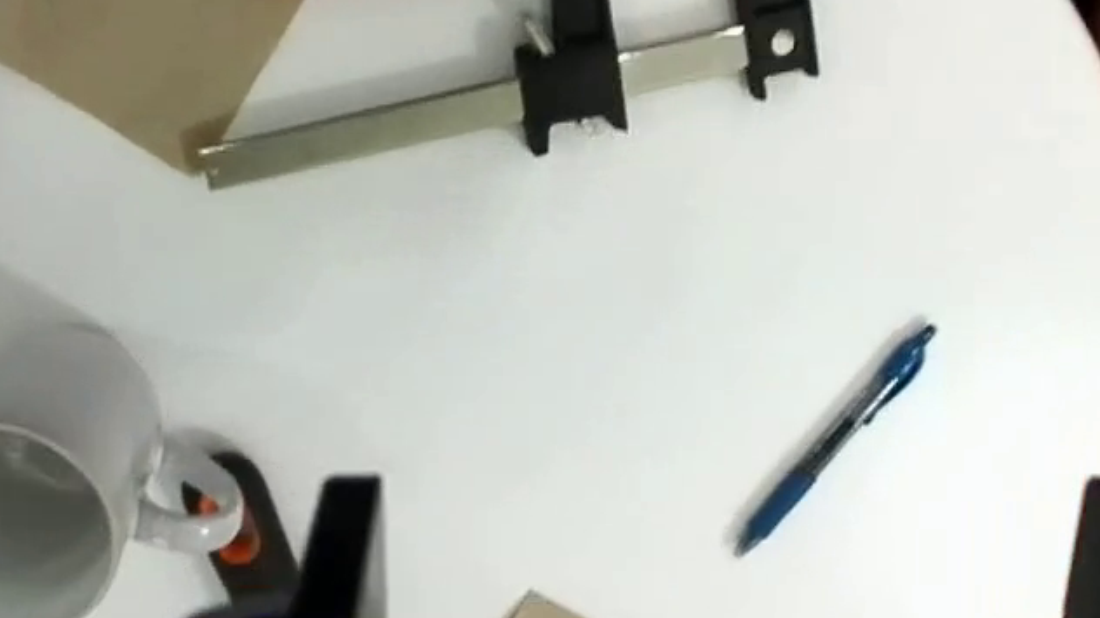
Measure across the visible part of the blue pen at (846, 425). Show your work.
Physical span ≈ 13.8 cm
Edges: (737, 545), (935, 329)
Span in the image = √((935 − 737)² + (545 − 329)²) = 293 px
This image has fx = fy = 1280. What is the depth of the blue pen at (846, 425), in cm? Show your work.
Distance from the camera = focal length × physical span / span in the image = 1280 × 13.8 / 293 = 60.3 cm
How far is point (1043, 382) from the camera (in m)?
0.606
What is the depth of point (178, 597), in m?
0.610
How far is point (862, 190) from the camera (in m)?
0.561
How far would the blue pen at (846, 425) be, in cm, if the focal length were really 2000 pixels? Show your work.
Distance from the camera = focal length × physical span / span in the image = 2000 × 13.8 / 293 = 94.2 cm
